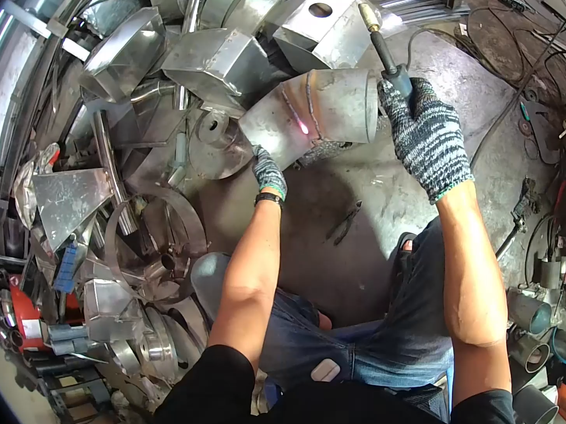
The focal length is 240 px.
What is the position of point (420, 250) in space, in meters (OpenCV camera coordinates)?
(0.218, 0.064, 0.334)

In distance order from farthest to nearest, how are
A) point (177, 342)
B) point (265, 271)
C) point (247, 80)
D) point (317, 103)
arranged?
1. point (177, 342)
2. point (247, 80)
3. point (317, 103)
4. point (265, 271)

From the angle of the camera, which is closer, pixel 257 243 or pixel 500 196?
pixel 257 243

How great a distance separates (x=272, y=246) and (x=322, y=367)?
27.8 cm

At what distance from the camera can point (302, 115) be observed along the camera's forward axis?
0.568m

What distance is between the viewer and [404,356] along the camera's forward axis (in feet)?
1.132

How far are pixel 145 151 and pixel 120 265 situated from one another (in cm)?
77.2

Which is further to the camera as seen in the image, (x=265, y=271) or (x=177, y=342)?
(x=177, y=342)

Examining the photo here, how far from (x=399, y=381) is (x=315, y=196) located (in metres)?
0.653

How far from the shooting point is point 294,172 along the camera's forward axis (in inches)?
34.97

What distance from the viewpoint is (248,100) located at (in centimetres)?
86.4

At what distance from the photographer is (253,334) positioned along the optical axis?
0.305 meters

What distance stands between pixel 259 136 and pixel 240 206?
1.361ft

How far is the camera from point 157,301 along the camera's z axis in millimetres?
1050

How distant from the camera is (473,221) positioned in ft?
0.666

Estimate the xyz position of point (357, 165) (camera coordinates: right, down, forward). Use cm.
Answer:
(26.1, -16.6, 80.6)

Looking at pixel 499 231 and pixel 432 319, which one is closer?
pixel 432 319

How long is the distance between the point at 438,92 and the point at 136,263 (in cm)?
170.4

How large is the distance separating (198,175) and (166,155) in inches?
7.32

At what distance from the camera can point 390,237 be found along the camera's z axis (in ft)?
2.448

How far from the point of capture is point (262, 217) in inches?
19.43

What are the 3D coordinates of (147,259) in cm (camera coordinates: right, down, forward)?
(-75.0, 26.6, 114.6)

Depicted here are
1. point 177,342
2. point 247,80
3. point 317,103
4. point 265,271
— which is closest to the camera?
point 265,271
